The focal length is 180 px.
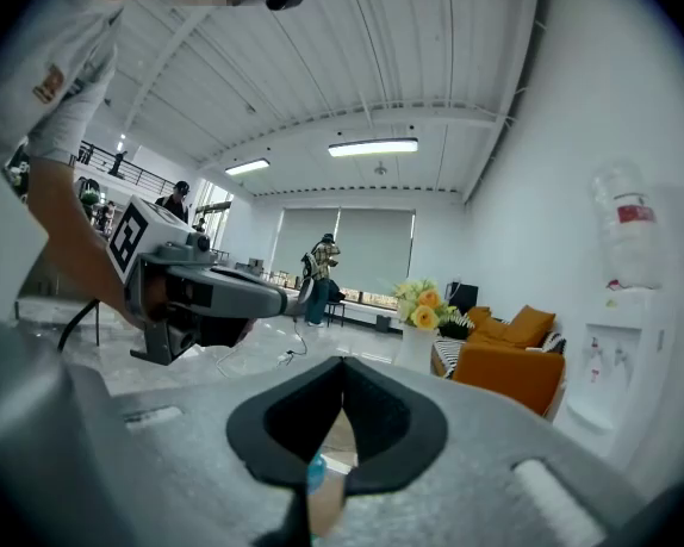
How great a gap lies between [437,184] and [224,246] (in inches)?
241.30

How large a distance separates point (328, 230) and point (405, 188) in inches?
80.09

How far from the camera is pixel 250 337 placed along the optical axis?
6.287 feet

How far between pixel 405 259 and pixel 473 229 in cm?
145.2

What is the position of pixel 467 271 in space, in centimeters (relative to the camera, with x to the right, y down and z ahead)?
(231.8, -2.8, 291.2)

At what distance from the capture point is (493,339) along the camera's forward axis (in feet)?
3.895

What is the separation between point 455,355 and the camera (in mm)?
1174

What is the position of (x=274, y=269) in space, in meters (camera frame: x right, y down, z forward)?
(-1.808, -0.088, 4.665)

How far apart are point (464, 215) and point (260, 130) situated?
160.85 inches

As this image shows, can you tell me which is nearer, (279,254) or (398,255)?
(398,255)

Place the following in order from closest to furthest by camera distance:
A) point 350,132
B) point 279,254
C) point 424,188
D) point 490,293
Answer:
point 490,293, point 350,132, point 424,188, point 279,254

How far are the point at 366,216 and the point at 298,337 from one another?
300.5 centimetres

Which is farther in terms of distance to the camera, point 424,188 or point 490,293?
point 424,188

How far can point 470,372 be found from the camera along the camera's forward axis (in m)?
0.804

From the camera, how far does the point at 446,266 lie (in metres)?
3.197

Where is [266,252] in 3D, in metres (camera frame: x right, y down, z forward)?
(-2.056, -0.573, 4.652)

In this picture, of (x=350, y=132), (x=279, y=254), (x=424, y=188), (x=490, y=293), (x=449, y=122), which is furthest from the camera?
(x=279, y=254)

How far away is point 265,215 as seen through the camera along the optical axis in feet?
15.624

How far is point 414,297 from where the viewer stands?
1.159 ft

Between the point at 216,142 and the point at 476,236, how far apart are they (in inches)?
201.49

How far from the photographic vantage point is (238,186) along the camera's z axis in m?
4.319

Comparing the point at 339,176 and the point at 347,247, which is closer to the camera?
the point at 339,176

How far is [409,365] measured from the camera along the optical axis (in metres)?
0.350
